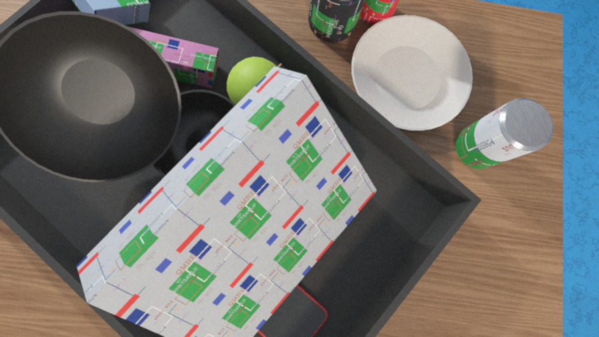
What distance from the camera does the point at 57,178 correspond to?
1.707ft

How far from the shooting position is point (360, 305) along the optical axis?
1.686 ft

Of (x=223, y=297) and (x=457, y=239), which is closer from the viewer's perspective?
(x=223, y=297)

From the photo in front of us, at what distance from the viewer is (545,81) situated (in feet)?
1.962

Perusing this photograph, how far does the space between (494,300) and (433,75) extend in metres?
0.337

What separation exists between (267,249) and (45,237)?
0.899 ft

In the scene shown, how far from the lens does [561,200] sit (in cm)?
56.3

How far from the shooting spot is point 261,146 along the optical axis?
14.58 inches

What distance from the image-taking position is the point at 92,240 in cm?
50.8

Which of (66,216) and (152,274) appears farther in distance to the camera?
(66,216)

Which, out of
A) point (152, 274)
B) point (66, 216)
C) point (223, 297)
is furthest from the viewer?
point (66, 216)

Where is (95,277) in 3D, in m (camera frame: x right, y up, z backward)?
(-0.180, -0.097, -0.336)

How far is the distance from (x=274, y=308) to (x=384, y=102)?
328mm

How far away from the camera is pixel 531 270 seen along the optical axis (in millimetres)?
541

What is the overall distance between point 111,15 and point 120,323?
0.380 metres

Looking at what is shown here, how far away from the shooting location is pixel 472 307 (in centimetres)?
52.6

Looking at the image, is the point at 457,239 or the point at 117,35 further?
the point at 457,239

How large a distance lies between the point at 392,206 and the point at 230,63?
317 millimetres

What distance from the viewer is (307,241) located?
0.458 meters

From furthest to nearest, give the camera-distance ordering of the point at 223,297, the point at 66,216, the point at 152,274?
the point at 66,216, the point at 223,297, the point at 152,274

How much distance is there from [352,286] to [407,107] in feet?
0.893

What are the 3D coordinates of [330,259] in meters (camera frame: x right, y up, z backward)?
(0.043, -0.125, -0.523)

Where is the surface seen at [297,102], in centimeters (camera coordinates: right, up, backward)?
(-0.2, 6.5, -37.7)
